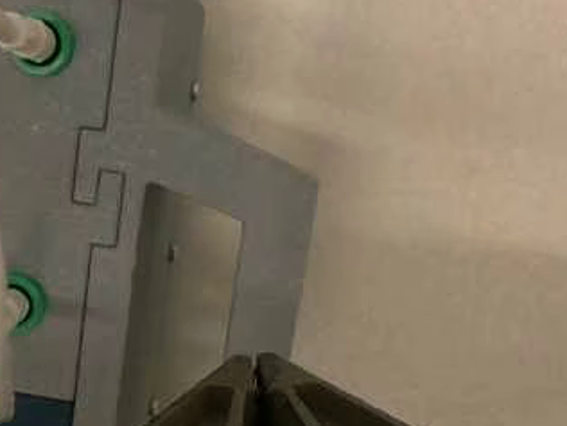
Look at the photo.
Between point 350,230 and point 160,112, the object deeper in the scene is point 350,230.
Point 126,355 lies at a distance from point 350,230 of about 4 inches.
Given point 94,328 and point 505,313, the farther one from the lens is point 505,313.
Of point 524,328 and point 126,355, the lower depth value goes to point 126,355.
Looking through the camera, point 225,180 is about 6 inches away.
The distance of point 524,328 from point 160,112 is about 6 inches.
